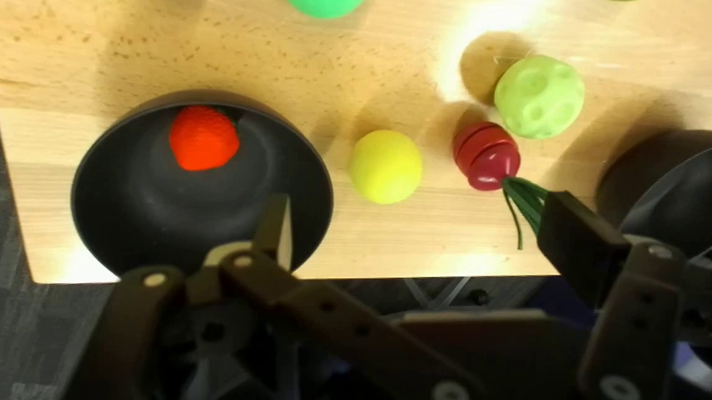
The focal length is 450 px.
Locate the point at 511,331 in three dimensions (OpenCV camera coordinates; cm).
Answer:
(3.1, 2.6, 9.0)

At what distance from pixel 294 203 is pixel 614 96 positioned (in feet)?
1.015

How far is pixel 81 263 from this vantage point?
387 millimetres

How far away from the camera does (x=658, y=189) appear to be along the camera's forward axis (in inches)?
20.21

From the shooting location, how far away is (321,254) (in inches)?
17.80

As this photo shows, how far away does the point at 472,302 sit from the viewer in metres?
2.034

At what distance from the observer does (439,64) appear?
0.360 m

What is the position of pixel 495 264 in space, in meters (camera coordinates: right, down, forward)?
(0.161, 0.074, 0.528)

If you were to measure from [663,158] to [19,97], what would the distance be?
0.520 m

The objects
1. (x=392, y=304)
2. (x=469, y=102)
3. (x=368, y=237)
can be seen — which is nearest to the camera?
(x=469, y=102)

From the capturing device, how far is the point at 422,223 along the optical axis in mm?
461

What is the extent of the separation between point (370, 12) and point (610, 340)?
0.957ft

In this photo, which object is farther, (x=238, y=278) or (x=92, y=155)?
(x=92, y=155)

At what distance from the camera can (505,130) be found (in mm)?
384

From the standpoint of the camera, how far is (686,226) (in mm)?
513

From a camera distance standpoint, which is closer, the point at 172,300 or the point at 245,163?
the point at 172,300

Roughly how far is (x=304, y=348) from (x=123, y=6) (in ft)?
0.913

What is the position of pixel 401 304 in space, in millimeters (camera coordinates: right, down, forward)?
(190, 437, 1905)

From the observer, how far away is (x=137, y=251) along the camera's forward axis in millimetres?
342

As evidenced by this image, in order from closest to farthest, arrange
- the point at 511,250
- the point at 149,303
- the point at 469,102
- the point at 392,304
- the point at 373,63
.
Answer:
the point at 149,303, the point at 373,63, the point at 469,102, the point at 511,250, the point at 392,304

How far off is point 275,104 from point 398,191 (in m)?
0.115

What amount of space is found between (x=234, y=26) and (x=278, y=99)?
6.1 centimetres

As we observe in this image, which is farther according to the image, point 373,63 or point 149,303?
point 373,63
